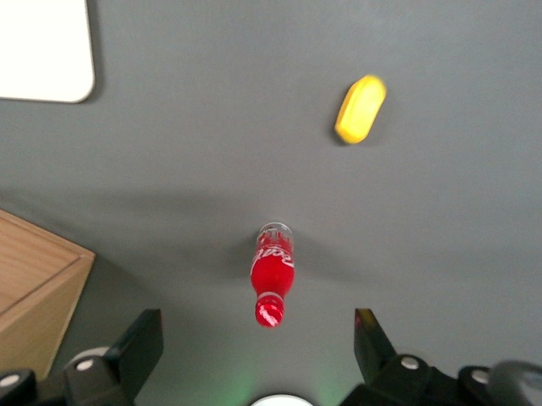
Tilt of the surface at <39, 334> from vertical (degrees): 2
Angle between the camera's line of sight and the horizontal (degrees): 73
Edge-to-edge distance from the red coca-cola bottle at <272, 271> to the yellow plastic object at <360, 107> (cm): 14.2
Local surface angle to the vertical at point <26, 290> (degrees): 1
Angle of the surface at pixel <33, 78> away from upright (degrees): 90
